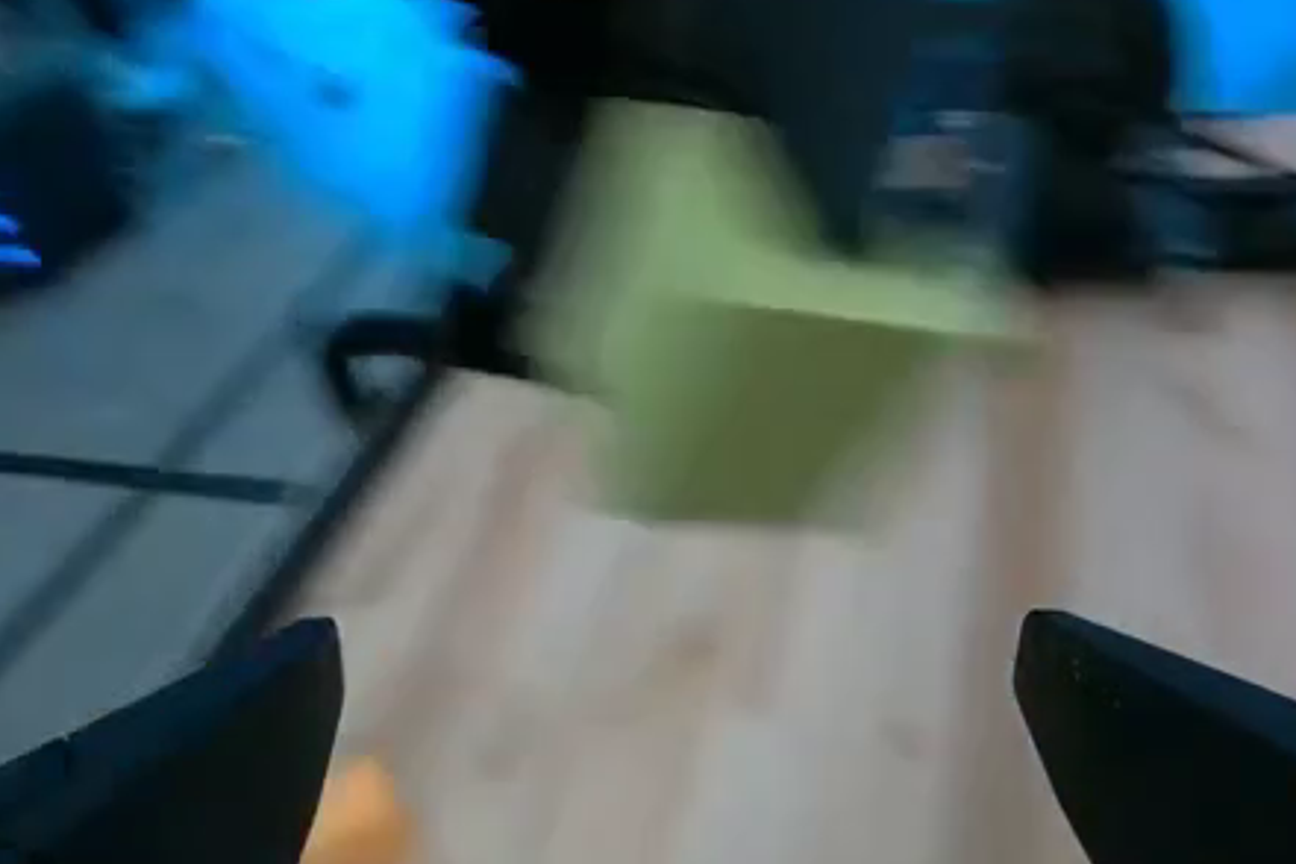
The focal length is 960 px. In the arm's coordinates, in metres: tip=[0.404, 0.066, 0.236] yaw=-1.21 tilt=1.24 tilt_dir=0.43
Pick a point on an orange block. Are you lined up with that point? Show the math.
Orange block: at (357, 850)
Going straight down, the gripper lands at: (679, 661)
Gap right in the picture: about -0.149 m
Gap up in the picture: about 0.123 m (measured in the arm's xy plane; from this camera angle, the point appears below the landing spot)
Picture right, in the arm's axes = (cos(yaw), sin(yaw)) = (cos(-1.21), sin(-1.21)) = (0.353, -0.936)
Picture up, in the arm's axes = (-sin(yaw), cos(yaw)) = (0.936, 0.353)
Move = gap right * picture right + gap up * picture up = -0.149 * (0.353, -0.936) + 0.123 * (0.936, 0.353) = (0.063, 0.183) m
Goal = tip + move = (0.404, 0.066) + (0.063, 0.183) = (0.467, 0.249) m
Distance to move = sqrt(0.063^2 + 0.183^2) = 0.194 m
Lined up (within 0.02 m)? 0.194 >= 0.02, so no
